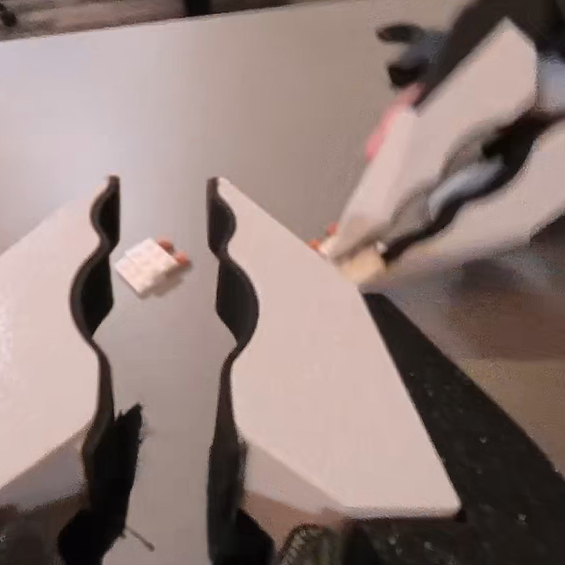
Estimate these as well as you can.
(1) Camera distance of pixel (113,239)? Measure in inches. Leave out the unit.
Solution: 4.0
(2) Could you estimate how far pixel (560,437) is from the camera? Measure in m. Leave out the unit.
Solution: 0.221
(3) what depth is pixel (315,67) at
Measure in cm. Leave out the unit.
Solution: 40.7
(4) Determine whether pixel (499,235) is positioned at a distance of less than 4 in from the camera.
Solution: No
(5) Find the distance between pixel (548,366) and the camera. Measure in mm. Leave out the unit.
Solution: 240
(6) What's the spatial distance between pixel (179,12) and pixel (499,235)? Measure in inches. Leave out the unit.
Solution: 91.6
